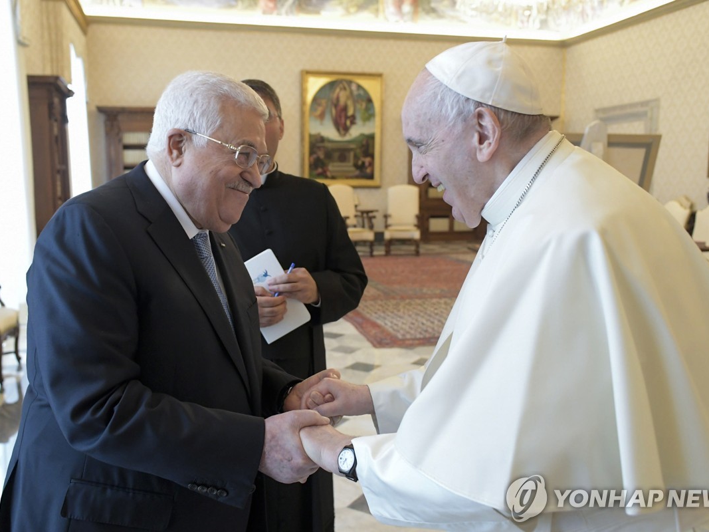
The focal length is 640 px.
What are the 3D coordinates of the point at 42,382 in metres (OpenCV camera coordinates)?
(-0.75, 0.28, 1.52)

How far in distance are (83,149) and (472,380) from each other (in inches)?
541

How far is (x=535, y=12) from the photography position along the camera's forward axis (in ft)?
50.3

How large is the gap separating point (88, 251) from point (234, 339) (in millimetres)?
435

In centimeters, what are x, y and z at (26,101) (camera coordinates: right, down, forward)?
(-391, -196, 759)

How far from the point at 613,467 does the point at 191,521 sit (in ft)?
3.27

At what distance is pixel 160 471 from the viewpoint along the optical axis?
4.74ft

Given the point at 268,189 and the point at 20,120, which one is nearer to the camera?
the point at 268,189

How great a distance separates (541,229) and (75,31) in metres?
13.4

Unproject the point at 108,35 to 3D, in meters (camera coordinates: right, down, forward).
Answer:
(-5.54, -5.19, 14.37)

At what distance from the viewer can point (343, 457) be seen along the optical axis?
152 centimetres

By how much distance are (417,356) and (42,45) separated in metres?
7.42

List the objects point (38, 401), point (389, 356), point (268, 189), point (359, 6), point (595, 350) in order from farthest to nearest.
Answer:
point (359, 6) > point (389, 356) > point (268, 189) > point (38, 401) > point (595, 350)

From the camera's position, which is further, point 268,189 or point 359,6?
point 359,6

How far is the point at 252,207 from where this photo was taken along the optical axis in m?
2.87

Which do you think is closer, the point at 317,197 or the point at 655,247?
the point at 655,247

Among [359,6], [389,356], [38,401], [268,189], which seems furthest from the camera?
[359,6]

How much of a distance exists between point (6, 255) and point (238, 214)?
7.00 meters

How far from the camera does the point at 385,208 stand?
16.3 meters

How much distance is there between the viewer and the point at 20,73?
7.53m

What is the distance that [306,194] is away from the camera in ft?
9.60

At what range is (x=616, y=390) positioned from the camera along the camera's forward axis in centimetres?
125

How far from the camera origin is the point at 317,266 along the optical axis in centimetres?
296
